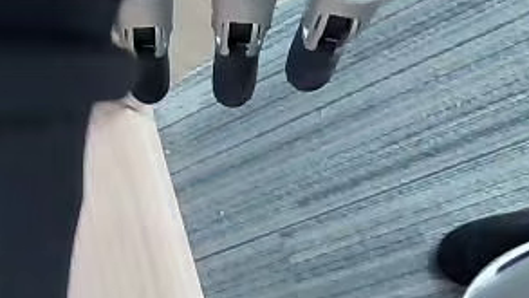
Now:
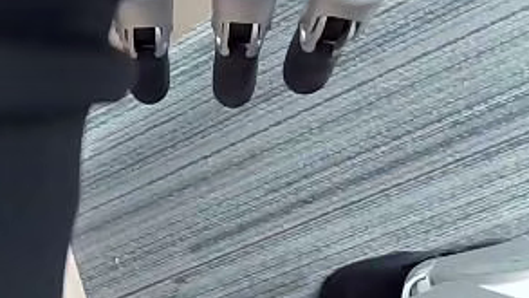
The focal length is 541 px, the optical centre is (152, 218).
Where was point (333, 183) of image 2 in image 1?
[460, 134]
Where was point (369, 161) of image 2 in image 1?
[502, 111]
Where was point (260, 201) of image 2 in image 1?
[376, 154]
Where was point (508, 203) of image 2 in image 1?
out of view
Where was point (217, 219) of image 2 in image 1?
[328, 172]
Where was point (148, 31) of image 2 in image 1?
on the gripper
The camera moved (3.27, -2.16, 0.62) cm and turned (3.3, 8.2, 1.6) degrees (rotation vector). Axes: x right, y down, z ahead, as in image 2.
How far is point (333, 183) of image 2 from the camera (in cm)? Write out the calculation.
Same point in image 1: (460, 134)
Lens distortion: small
Without the rotation = (460, 134) rotated by (-3.3, -8.2, -1.6) degrees = (361, 163)
Disparity in x = 361 - 333 = 28 px
Pixels from centre = 361 - 152 = 209 px
Depth = (focal length * move right - pixels from centre * move ahead) / disparity = (541 * 3.27 - 209 * 0.62) / 28 = (1769.07 - 129.58) / 28 = 1639.49 / 28 = 58.6 cm
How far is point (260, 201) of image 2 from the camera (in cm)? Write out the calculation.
Same point in image 1: (376, 154)
Lens distortion: small
Without the rotation = (376, 154) rotated by (-3.3, -8.2, -1.6) degrees = (288, 183)
Disparity in x = 288 - 260 = 28 px
Pixels from centre = 288 - 152 = 136 px
Depth = (focal length * move right - pixels from centre * move ahead) / disparity = (541 * 3.27 - 136 * 0.62) / 28 = (1769.07 - 84.32) / 28 = 1684.75 / 28 = 60.2 cm
